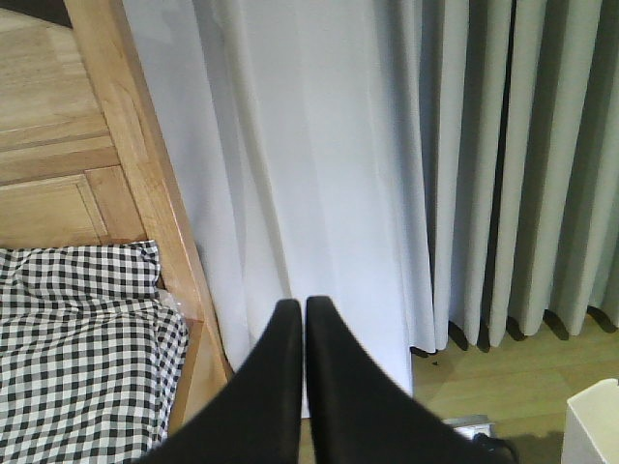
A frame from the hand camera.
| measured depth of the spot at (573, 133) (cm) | 100.4 |
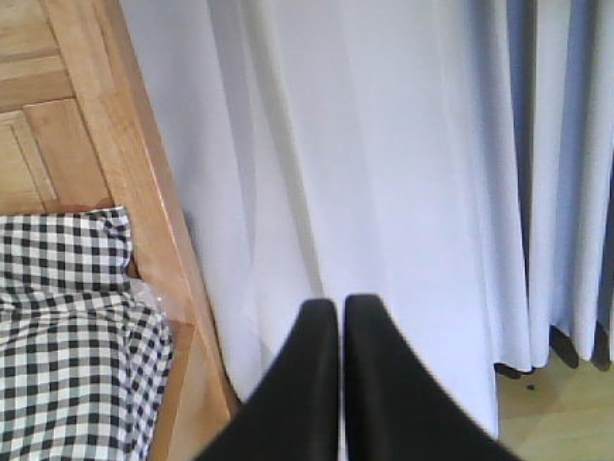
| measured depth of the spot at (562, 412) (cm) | 124.5 |
